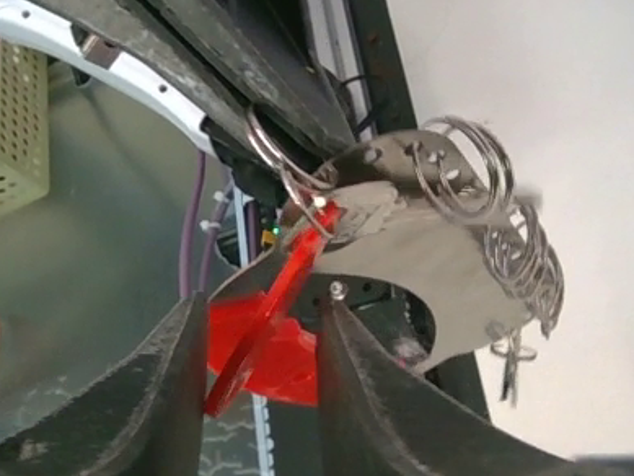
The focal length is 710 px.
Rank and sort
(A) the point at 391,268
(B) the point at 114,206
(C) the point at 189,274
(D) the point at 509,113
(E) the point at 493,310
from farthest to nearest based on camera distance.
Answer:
(B) the point at 114,206 → (C) the point at 189,274 → (D) the point at 509,113 → (E) the point at 493,310 → (A) the point at 391,268

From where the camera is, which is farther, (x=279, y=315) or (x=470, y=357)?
(x=470, y=357)

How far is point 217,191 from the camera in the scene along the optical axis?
2.014 ft

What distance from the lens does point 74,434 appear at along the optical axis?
0.251 feet

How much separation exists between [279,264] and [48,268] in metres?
0.570

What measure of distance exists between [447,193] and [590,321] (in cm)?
34.5

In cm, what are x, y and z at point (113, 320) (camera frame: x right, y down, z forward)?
(-17.8, 7.2, 60.4)

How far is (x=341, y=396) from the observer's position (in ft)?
0.330

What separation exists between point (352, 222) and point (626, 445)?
35.1 cm

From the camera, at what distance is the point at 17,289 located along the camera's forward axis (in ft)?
2.197

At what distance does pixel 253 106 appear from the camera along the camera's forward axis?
137 millimetres

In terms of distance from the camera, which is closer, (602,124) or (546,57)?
(602,124)

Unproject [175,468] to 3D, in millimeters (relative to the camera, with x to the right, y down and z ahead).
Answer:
(-18, 28, 86)

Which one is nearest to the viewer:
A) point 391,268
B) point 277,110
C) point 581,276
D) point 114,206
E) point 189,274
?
point 277,110

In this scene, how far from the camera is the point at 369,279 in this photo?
16.5cm

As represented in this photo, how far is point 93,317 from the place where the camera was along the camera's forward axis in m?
0.615

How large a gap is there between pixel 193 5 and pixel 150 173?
1.776ft

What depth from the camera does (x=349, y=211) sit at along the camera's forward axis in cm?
14.0

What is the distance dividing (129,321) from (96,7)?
19.41 inches

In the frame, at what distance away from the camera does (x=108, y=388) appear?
0.093 metres

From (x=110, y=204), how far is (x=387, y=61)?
0.289 metres

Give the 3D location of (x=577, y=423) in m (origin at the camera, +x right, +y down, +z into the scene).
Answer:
(0.157, 0.112, 0.437)

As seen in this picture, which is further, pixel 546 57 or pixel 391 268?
pixel 546 57
